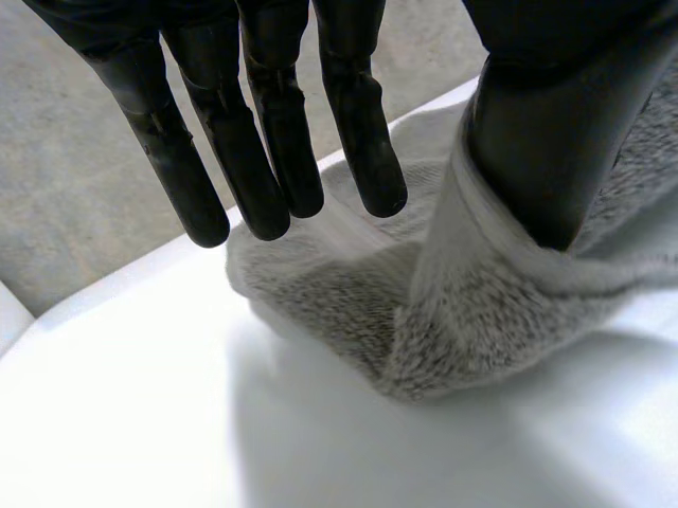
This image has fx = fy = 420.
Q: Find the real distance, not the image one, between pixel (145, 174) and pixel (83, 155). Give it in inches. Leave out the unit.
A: 3.0
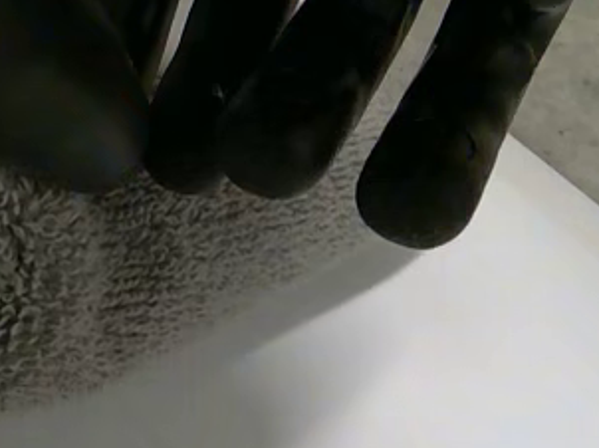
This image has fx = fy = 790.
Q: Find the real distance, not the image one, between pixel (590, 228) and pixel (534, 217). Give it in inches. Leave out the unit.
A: 2.5
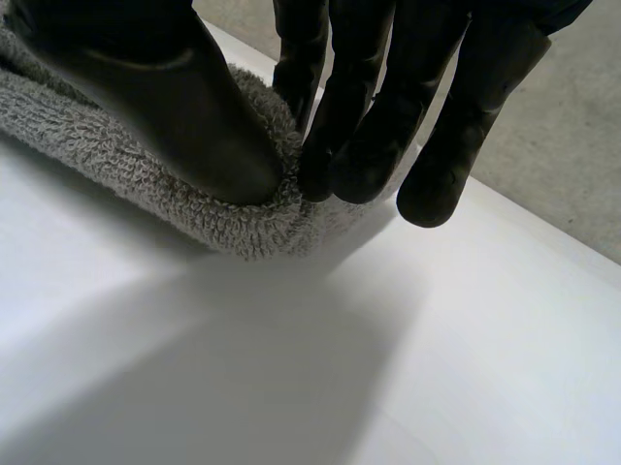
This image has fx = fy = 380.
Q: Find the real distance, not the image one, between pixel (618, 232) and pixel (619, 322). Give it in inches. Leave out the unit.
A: 8.5
